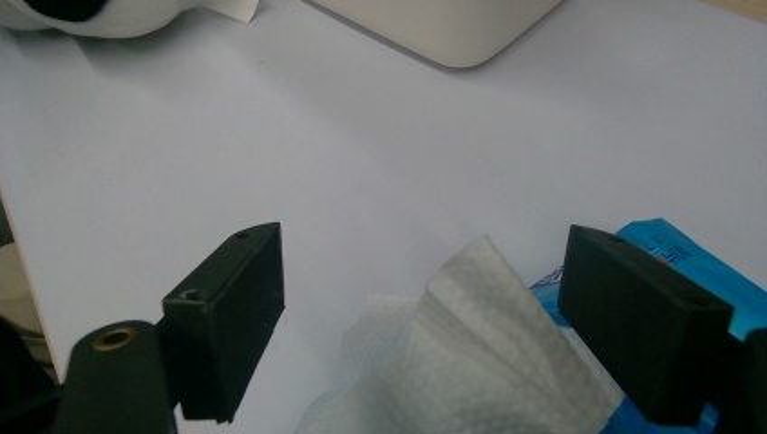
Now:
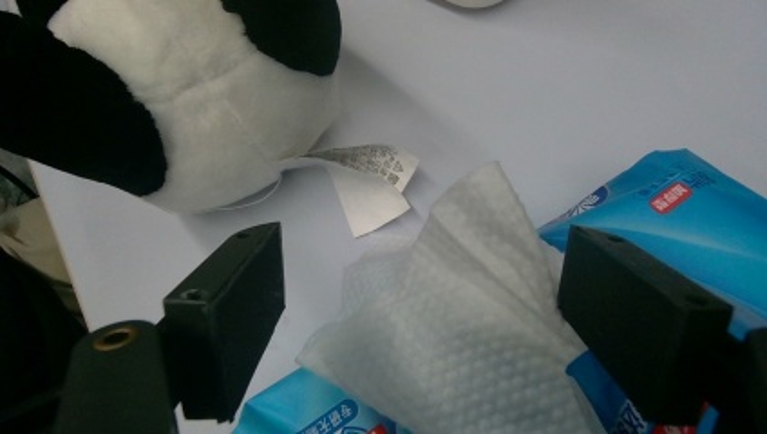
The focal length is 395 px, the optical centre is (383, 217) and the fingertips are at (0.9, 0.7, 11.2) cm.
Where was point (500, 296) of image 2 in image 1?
[501, 372]
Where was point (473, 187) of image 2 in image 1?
[467, 262]
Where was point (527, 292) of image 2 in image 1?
[529, 367]
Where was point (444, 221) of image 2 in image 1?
[440, 296]
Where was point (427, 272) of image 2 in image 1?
[427, 343]
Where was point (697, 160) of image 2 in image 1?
[673, 231]
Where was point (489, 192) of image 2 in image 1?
[484, 266]
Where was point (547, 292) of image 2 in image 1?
[549, 366]
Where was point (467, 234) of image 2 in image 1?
[465, 308]
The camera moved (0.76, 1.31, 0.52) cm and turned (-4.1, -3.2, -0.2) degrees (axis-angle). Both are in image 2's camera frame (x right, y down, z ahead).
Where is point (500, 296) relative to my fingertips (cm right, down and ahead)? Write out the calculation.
Same point in image 1: (501, 372)
Lens distortion: small
Corrected for the turn = (501, 372) rotated by (4.1, 3.2, 0.2) degrees = (522, 343)
Parallax in y = 343 − 296 = 47 px
Pixels from centre = 343 − 217 = 126 px
Depth = (focal length × move down − pixels from centre × move ahead) ÷ parallax = (395 × 1.31 − 126 × 0.52) ÷ 47 = (517.45 − 65.52) ÷ 47 = 451.93 ÷ 47 = 9.6 cm
Right of the camera = (x − centre x) × depth ÷ focal length = (500 − 383) × 9.6 ÷ 395 = 2.8 cm
Down from the camera = (y − centre y) × depth ÷ focal length = (296 − 217) × 9.6 ÷ 395 = 1.9 cm
Offset = (right, down, depth) − fingertips = (2.8, 1.9, 9.6) − (0.9, 0.7, 11.2) = (1.9, 1.2, -1.6) cm
If I closed now, would that point be between the fingertips? yes
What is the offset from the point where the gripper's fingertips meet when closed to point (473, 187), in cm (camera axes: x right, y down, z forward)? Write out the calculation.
Same point in image 1: (467, 262)
Lens distortion: small
Corrected for the turn = (467, 262) rotated by (4.1, 3.2, 0.2) degrees = (490, 234)
Parallax in y = 234 − 187 = 47 px
Pixels from centre = 234 − 217 = 17 px
Depth = (focal length × move down − pixels from centre × move ahead) ÷ parallax = (395 × 1.31 − 17 × 0.52) ÷ 47 = (517.45 − 8.84) ÷ 47 = 508.61 ÷ 47 = 10.8 cm
Right of the camera = (x − centre x) × depth ÷ focal length = (473 − 383) × 10.8 ÷ 395 = 2.5 cm
Down from the camera = (y − centre y) × depth ÷ focal length = (187 − 217) × 10.8 ÷ 395 = -0.8 cm
Offset = (right, down, depth) − fingertips = (2.5, -0.8, 10.8) − (0.9, 0.7, 11.2) = (1.6, -1.5, -0.4) cm
If I closed now, would that point be between the fingertips? maybe
